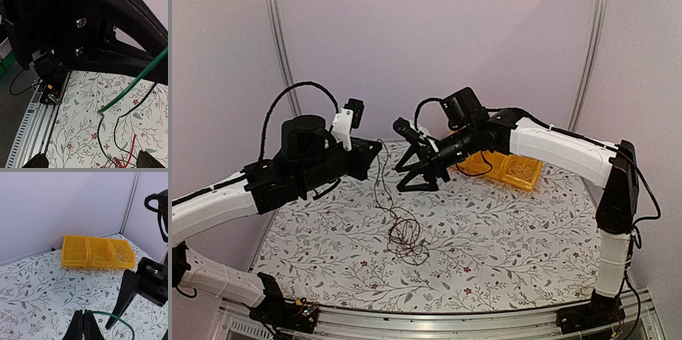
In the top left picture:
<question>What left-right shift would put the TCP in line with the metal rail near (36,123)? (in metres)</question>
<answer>left by 0.179 m</answer>
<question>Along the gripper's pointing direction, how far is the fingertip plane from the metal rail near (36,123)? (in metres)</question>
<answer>0.283 m</answer>
